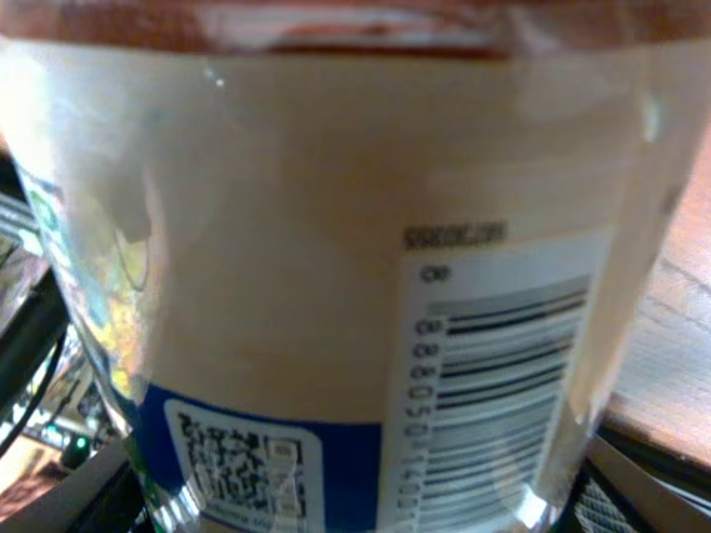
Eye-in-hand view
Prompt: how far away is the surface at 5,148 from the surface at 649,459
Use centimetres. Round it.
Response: 42

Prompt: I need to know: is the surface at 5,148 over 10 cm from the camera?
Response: yes

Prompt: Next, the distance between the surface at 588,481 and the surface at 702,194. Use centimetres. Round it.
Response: 12

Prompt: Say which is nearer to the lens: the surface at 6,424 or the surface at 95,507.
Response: surface at 95,507

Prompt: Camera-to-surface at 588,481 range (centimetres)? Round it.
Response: 7

